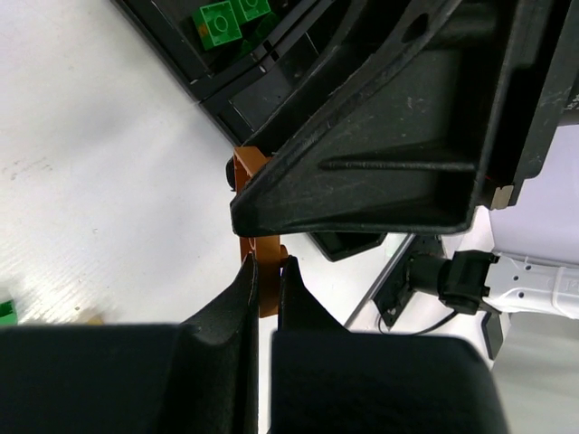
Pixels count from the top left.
- What distance separates point 202,204 from the camera? Tell me briefly.
- 0.344 m from the camera.
- How far is point 542,96 from me, looking through this camera? Tell me briefly.
- About 0.100 m from the camera.
- Out of point 482,284 and point 394,133, which one is the farther away? Tell me briefly.
- Point 482,284 is further away.
- I'd like the distance from the camera to point 559,361. Tell me briefly.
- It's roughly 1.108 m from the lens.
- What depth would a depth sensor at the camera report for point 211,14? Tell me briefly.
- I'd say 0.305 m.
